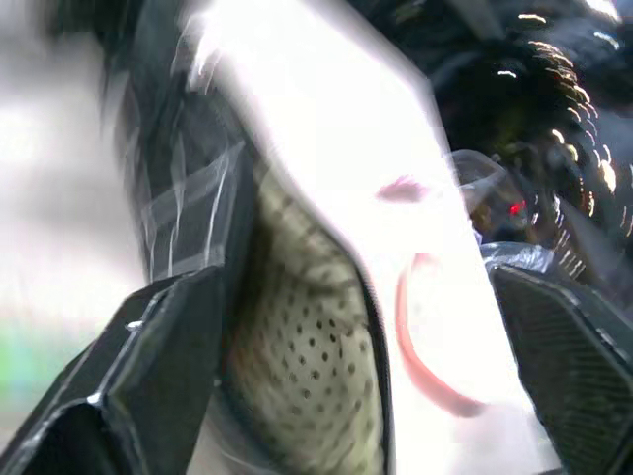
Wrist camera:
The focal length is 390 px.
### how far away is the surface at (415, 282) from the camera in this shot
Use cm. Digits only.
39.6

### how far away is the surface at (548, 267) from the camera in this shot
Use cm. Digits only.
83.9

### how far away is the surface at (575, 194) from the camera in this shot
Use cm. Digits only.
85.6

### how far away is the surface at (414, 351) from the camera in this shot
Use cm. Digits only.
34.1

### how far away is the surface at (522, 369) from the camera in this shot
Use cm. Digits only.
8.7

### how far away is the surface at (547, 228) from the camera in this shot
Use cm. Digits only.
86.1

